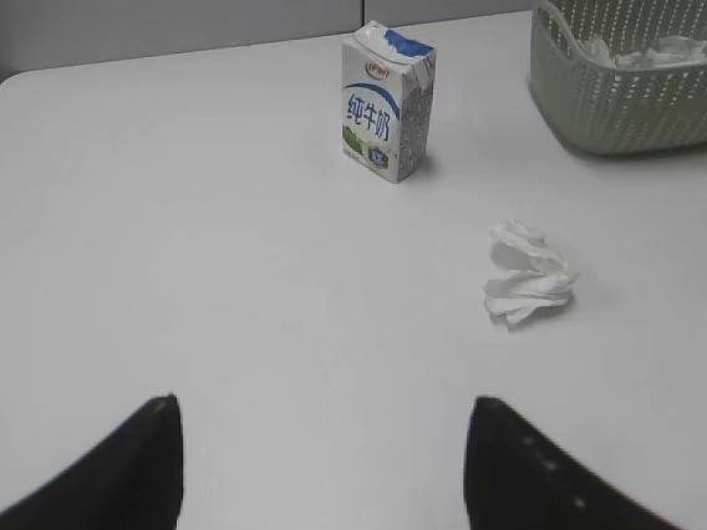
Query: Suppose you stand behind the camera facing the same way. Which shoulder, left or right, is the basket at column 605, row 111 closer to?
Result: Right
Query: Suppose someone pokes the basket at column 605, row 111 so it slides left in the picture; does it go toward the centre or away from the centre of the frame?
Result: Toward the centre
